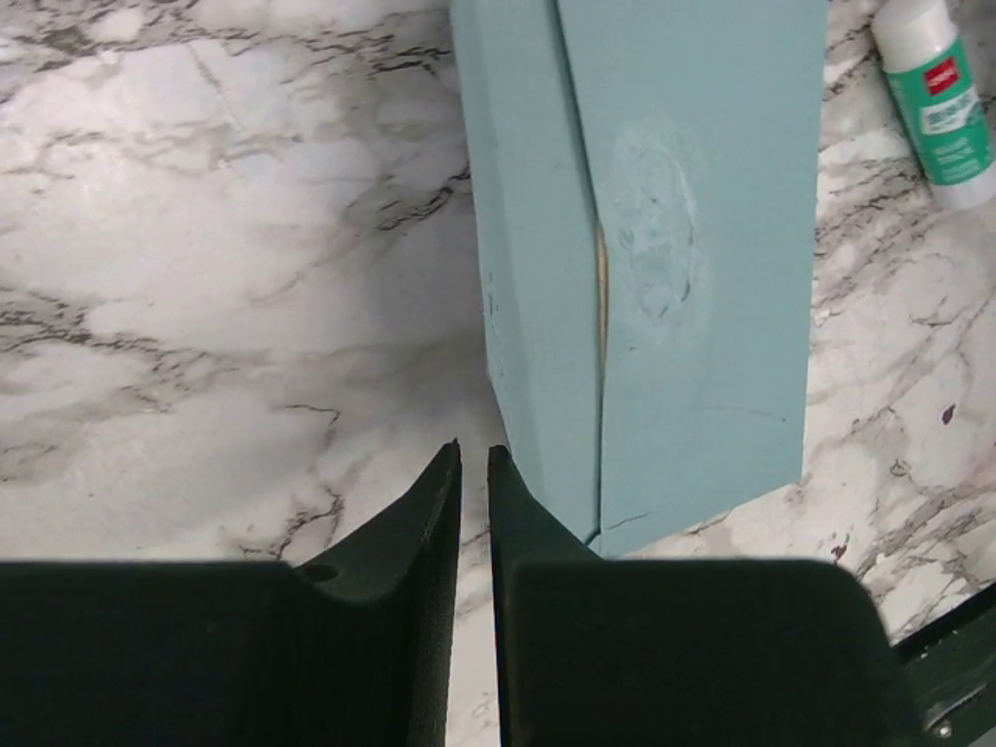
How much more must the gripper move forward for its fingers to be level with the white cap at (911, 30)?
0.115 m
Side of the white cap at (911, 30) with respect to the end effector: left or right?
right
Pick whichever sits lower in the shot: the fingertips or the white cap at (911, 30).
the fingertips
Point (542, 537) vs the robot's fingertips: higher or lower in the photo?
lower
